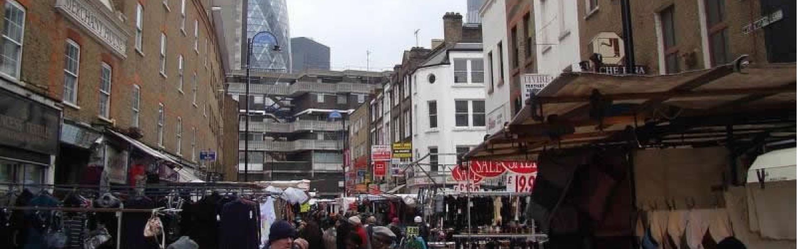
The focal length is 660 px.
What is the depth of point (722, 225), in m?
5.078
